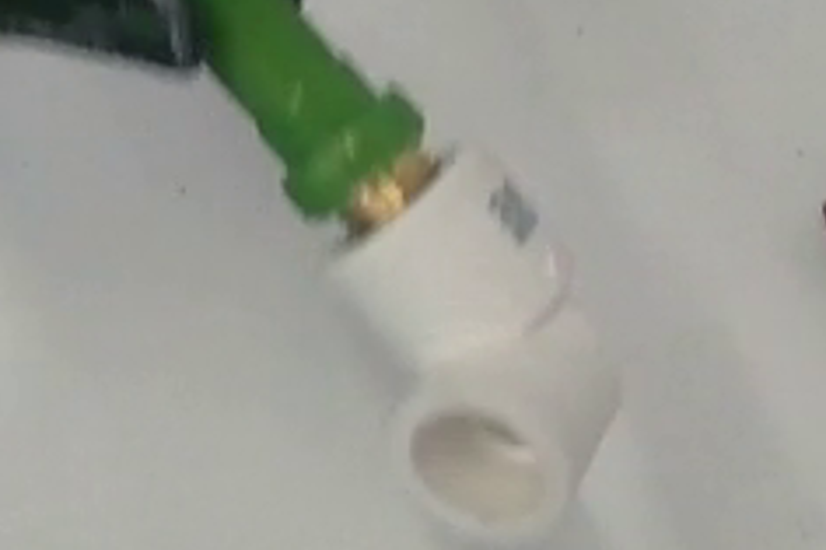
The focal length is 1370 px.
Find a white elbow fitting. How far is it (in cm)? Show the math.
Position in the image: (460, 278)
Edge pixels: (411, 204), (554, 524)
Apparent size = √((554 - 411)² + (524 - 204)²) = 350 px
Actual size ≈ 5.9 cm
Distance = focal length · actual size / apparent size = 1370 · 5.9 / 350 = 23.1 cm
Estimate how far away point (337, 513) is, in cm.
38.9
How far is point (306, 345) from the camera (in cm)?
41.2
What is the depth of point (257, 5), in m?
0.216
